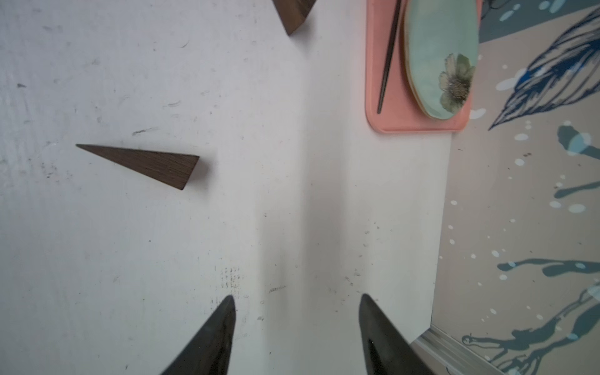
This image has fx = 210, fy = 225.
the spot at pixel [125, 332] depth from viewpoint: 16.8 cm
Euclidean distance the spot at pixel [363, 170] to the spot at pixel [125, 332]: 28.5 cm
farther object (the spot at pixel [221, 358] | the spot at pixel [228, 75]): the spot at pixel [228, 75]
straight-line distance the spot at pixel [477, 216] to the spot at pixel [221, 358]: 49.6 cm
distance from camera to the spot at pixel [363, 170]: 28.4 cm
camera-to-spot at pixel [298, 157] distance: 22.9 cm
